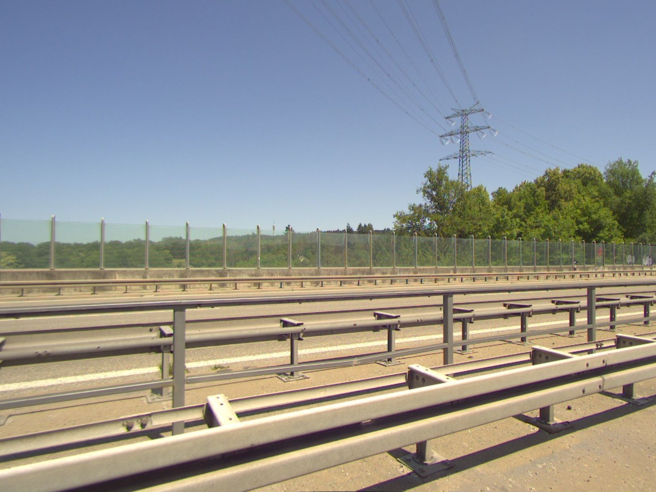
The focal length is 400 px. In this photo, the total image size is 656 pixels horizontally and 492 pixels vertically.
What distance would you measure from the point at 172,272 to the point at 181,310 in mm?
10471

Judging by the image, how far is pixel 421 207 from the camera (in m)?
59.3

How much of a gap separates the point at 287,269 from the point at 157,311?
13.4m

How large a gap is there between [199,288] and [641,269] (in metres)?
47.0

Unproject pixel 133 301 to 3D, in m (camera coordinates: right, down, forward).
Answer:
(-7.20, 1.99, 15.41)

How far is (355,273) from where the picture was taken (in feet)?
85.0

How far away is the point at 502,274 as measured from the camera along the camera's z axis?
34.2 metres

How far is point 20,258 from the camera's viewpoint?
763 inches

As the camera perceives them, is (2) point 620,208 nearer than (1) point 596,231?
No

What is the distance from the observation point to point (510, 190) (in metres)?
68.4

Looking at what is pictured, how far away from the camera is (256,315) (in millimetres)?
10817

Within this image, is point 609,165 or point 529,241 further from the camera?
point 609,165

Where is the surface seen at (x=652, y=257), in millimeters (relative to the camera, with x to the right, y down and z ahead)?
(39816, 1381, 47370)

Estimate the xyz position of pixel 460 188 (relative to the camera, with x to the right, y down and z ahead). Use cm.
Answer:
(1960, -818, 5876)

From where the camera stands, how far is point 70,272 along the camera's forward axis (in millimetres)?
20003

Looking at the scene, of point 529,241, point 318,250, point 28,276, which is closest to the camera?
point 28,276

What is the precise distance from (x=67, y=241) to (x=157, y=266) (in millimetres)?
4129

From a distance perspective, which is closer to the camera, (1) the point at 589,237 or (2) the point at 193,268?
(2) the point at 193,268

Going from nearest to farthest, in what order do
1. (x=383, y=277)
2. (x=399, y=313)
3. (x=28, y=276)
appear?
(x=399, y=313), (x=28, y=276), (x=383, y=277)

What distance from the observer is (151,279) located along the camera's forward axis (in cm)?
2054

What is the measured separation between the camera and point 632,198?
48.4 meters

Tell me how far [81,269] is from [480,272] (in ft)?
87.0

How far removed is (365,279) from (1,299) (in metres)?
19.1
